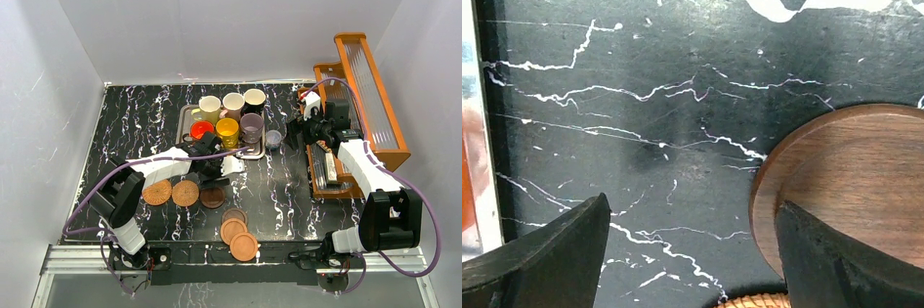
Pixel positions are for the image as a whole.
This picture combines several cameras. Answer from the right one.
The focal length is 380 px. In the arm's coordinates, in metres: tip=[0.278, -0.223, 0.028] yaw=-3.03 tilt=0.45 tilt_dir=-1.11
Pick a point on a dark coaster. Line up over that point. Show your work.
Dark coaster: pixel (889, 186)
Going straight down, the gripper lands at: (696, 189)
Offset right in the image: about 0.073 m
Offset up in the image: about 0.012 m
Image right, in the arm's axes = (cos(yaw), sin(yaw)) = (cos(-3.03), sin(-3.03)) = (-0.994, -0.111)
Image up, in the arm's axes = (-sin(yaw), cos(yaw)) = (0.111, -0.994)
Move = offset right * image right + offset up * image up = 0.073 * (-0.994, -0.111) + 0.012 * (0.111, -0.994) = (-0.071, -0.020) m
Goal = tip + move = (0.278, -0.223) + (-0.071, -0.020) = (0.207, -0.243) m
Distance to move = sqrt((-0.071)^2 + (-0.020)^2) = 0.074 m
Lined up to begin with (within 0.02 m)? 0.074 >= 0.02, so no
